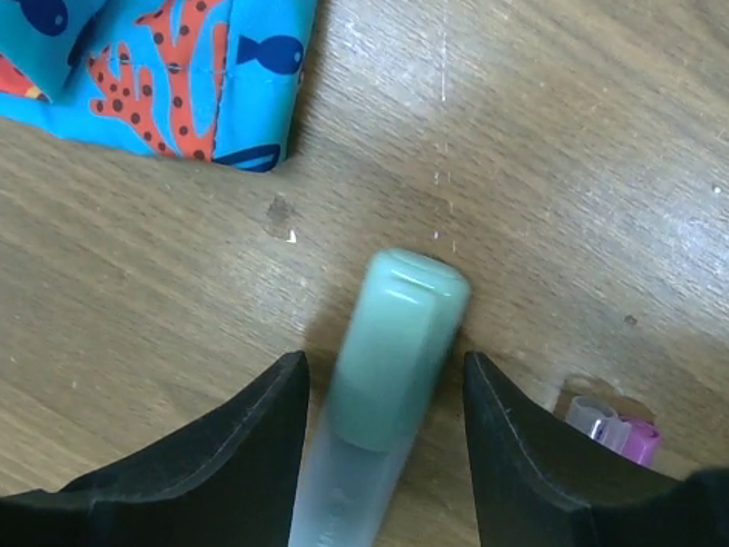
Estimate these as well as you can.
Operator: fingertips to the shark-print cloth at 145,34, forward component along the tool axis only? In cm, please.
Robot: Around 4.0 cm
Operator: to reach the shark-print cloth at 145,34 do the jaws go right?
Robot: Nope
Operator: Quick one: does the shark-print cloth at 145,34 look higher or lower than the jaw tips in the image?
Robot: Higher
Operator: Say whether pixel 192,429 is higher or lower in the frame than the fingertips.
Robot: Lower
